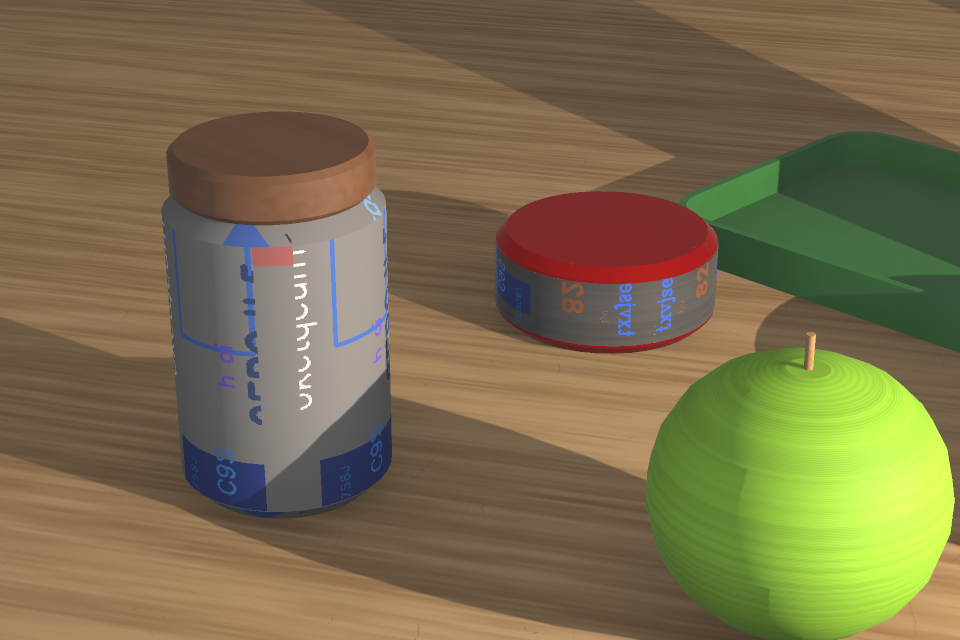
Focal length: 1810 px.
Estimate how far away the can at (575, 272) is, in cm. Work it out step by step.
Actual size ≈ 8.3 cm
Endpoints: (495, 272), (716, 272)
Size in pixels = 716 − 495 = 221 px
Distance = focal length × actual size ÷ size in pixels = 1810 × 8.3 ÷ 221 = 68.0 cm
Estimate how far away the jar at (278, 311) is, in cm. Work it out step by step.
Actual size ≈ 12.5 cm
Endpoints: (269, 112), (289, 517)
Size in pixels = √((289 − 269)² + (517 − 112)²) = 405 px
Distance = focal length × actual size ÷ size in pixels = 1810 × 12.5 ÷ 405 = 55.9 cm
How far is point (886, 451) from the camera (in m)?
0.467
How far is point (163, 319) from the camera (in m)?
0.698
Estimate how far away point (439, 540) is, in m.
0.553
